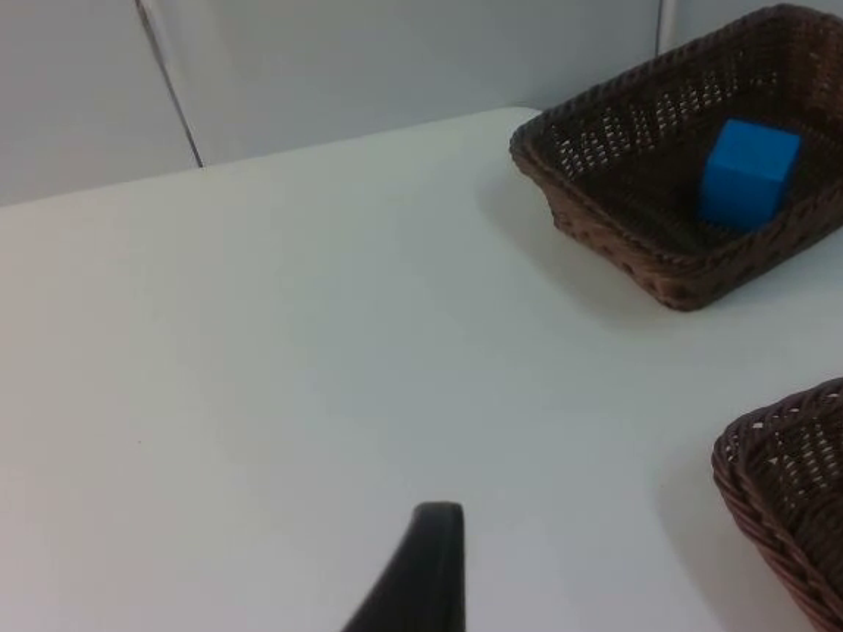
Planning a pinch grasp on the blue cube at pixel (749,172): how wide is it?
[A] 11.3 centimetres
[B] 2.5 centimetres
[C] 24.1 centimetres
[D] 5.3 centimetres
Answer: [D] 5.3 centimetres
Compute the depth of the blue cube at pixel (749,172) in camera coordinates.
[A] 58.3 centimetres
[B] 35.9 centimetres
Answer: [A] 58.3 centimetres
